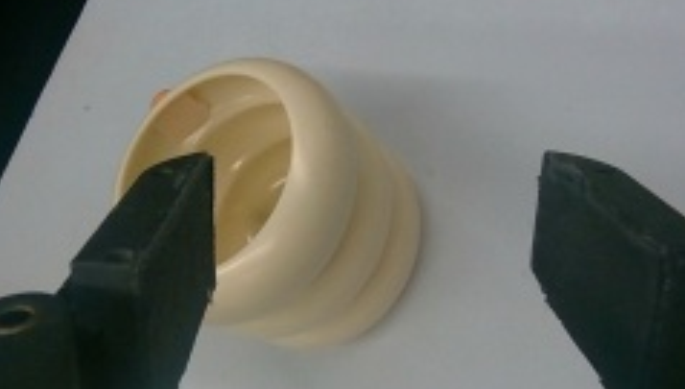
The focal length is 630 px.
the cup at pixel (289,206) range from camera - 20.0 cm
the point at (10,171) range from camera - 44.0 cm
the point at (447,110) range from camera - 29.7 cm
the point at (153,90) range from camera - 40.0 cm
the point at (364,59) range from camera - 33.0 cm
the point at (392,154) range from camera - 30.1 cm
